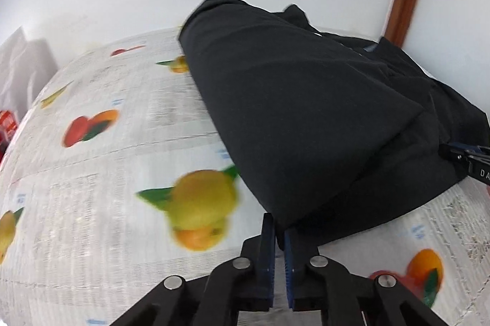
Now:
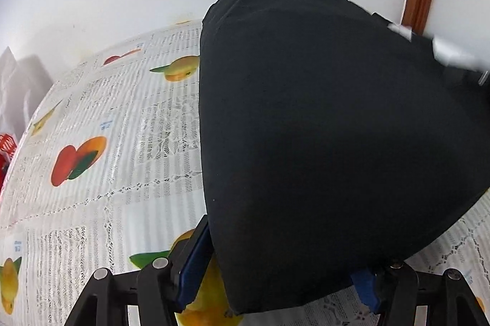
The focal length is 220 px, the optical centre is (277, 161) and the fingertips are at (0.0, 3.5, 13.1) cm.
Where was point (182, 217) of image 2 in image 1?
[185, 164]
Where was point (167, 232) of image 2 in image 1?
[171, 173]
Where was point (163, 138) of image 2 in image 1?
[169, 112]
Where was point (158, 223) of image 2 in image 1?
[164, 168]
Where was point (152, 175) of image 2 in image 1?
[160, 136]
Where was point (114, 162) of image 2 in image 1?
[125, 128]
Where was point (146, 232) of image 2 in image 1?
[153, 174]
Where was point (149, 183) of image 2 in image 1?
[157, 142]
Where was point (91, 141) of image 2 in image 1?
[103, 113]
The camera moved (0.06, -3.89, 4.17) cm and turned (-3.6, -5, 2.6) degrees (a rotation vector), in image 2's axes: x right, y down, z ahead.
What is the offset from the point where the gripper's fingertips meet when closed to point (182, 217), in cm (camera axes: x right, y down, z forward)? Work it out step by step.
In image 1: (185, 164)
Lens distortion: too large to triangulate
Depth ~ 12.0 cm
Right of the camera ~ -5.7 cm
Down from the camera ~ 3.3 cm
Offset = (right, down, depth) - fingertips = (-5.7, 3.3, 12.0) - (0.0, 3.5, 13.1) = (-5.7, -0.2, -1.1) cm
Between the fingers? no
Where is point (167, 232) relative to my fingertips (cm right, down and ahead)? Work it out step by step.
In image 1: (171, 173)
Lens distortion: too large to triangulate
Depth ~ 11.3 cm
Right of the camera ~ -6.5 cm
Down from the camera ~ 4.2 cm
Offset = (right, down, depth) - fingertips = (-6.5, 4.2, 11.3) - (0.0, 3.5, 13.1) = (-6.5, 0.7, -1.8) cm
Between the fingers? no
